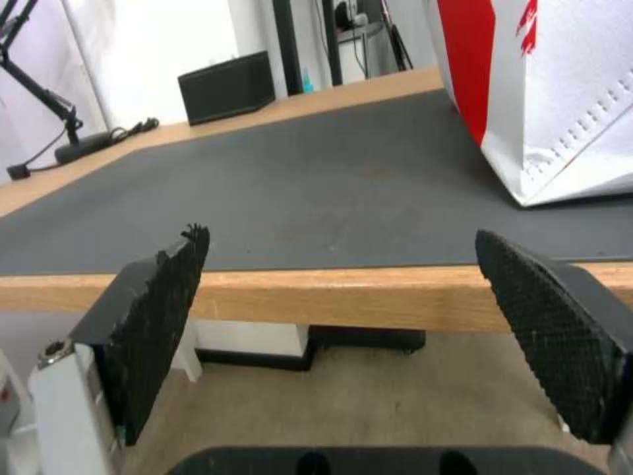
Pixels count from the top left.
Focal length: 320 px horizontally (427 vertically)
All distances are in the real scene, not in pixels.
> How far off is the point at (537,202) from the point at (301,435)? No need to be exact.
39 in.
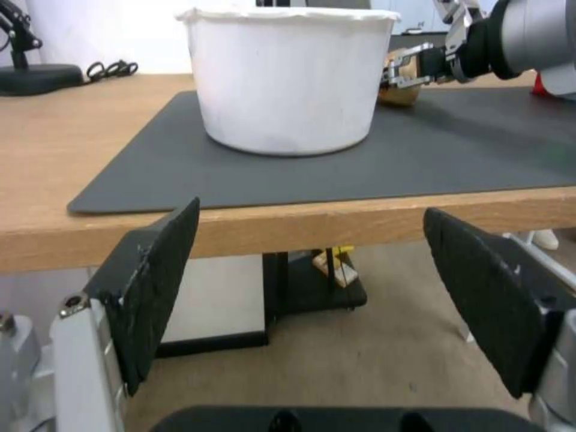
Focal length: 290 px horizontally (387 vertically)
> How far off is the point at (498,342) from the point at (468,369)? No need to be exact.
48 in.
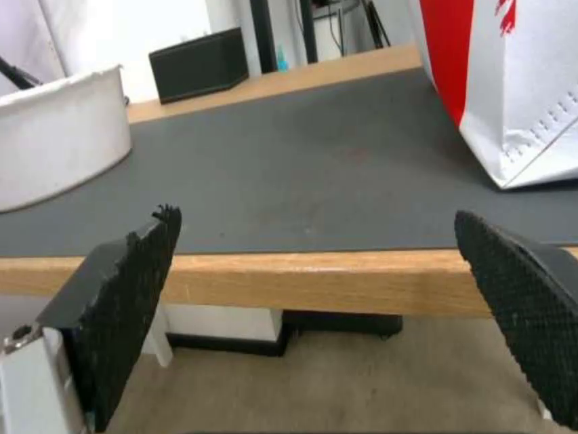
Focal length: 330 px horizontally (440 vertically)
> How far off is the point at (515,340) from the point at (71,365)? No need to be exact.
5 in.
